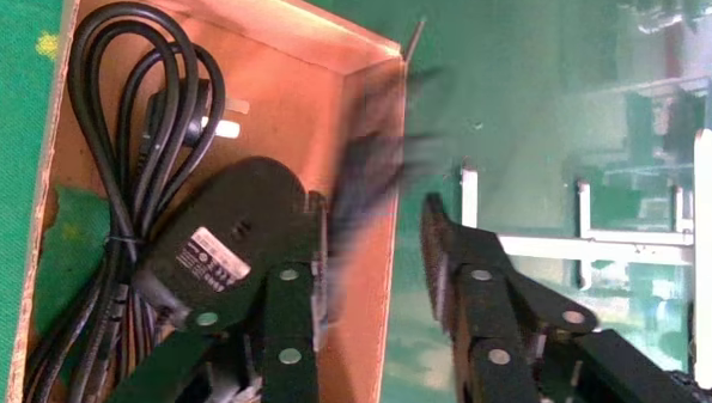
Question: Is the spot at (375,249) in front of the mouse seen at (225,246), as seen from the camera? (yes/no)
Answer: No

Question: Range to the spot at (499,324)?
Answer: About 10 cm

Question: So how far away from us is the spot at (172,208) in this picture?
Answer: About 25 cm

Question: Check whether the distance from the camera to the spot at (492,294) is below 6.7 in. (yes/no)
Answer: Yes

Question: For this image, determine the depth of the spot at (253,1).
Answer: About 25 cm

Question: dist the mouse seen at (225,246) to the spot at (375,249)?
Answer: About 10 cm

